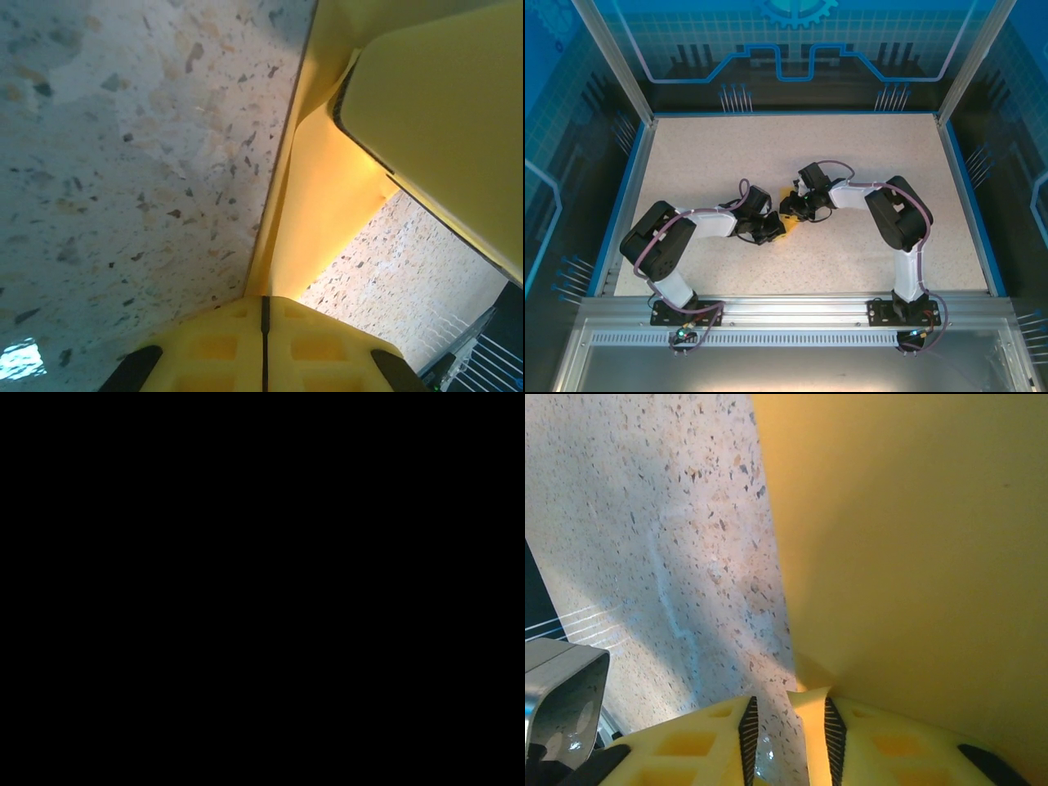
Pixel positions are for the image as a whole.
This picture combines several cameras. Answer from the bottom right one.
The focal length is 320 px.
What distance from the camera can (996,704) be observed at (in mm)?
59

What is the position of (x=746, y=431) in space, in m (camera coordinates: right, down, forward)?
(-0.010, -0.040, 0.080)

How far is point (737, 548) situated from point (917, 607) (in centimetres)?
5.7

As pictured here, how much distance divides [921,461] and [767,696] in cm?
9.3

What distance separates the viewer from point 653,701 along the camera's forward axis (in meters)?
0.243

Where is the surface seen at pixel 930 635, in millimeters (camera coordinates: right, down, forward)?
(29, 8, 64)

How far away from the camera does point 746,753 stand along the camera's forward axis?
0.078 m

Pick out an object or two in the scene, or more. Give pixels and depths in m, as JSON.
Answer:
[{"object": "paper", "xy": [909, 541], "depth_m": 0.060}]

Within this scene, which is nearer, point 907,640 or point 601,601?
point 907,640

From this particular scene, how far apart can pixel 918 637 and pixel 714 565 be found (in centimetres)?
7.3

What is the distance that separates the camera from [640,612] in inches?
7.43

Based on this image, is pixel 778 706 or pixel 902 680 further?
pixel 778 706

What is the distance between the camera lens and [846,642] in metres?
0.080

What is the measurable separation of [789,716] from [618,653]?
0.707 ft

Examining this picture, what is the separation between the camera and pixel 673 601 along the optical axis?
0.486 ft

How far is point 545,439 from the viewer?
20.2 centimetres

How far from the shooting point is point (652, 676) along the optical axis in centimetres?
22.0

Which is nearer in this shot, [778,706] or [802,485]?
[802,485]
